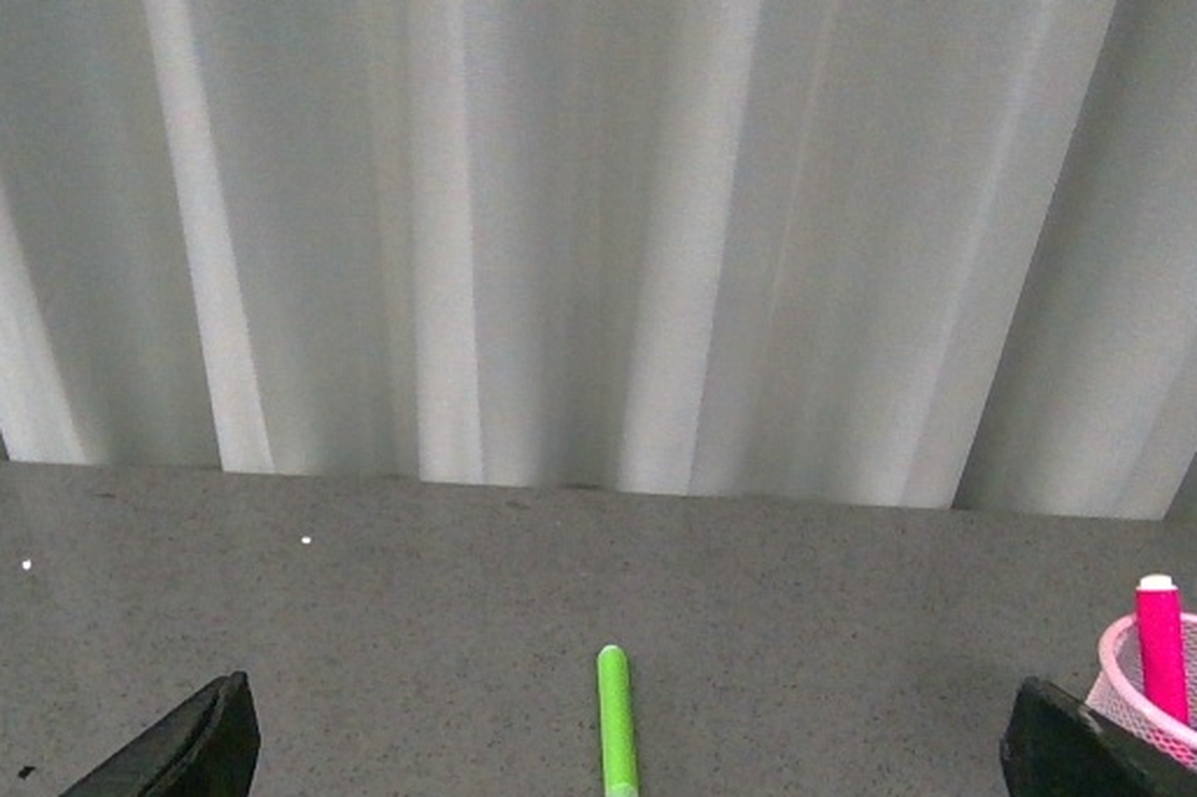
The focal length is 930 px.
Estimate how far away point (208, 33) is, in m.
0.508
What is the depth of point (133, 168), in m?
0.594
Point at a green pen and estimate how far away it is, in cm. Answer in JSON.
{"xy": [618, 744], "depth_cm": 45.0}
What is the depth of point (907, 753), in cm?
46.5
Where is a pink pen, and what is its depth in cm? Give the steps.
Pixel: (1160, 639)
Endpoints: (1155, 575), (1167, 712)
Apparent size = √((1167 - 1155)² + (712 - 575)²) = 138 px
Real size ≈ 5.4 cm
Depth = focal length · real size / apparent size = 930 · 5.4 / 138 = 36.4 cm
